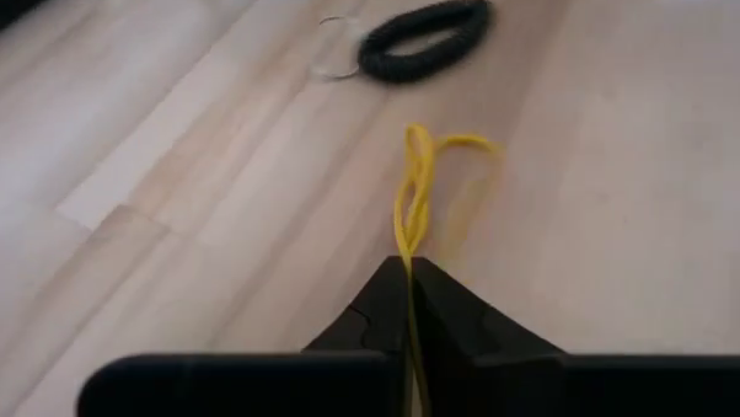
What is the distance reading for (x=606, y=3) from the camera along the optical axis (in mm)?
167

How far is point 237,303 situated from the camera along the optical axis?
0.115 meters

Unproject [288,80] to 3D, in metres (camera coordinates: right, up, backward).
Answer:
(-0.033, 0.052, -0.163)

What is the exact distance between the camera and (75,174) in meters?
0.149

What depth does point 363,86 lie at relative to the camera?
0.156 meters

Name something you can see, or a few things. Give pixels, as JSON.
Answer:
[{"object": "yellow rubber band", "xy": [424, 172]}, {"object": "small metal ring", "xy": [338, 51]}]

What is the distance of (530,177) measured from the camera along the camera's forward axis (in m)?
0.127

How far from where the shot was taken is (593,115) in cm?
13.7

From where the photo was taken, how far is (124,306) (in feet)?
0.389

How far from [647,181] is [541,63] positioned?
0.197 feet

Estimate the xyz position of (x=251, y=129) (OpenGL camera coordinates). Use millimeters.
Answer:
(-45, 30, -151)

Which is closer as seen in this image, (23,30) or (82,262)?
(82,262)

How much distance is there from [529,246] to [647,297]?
3.2 centimetres

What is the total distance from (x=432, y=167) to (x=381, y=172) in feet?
0.055

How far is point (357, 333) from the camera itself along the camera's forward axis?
0.213 ft

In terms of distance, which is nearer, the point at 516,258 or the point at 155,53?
the point at 516,258

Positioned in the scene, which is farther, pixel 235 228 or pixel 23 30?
pixel 23 30

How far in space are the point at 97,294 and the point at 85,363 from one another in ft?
0.067
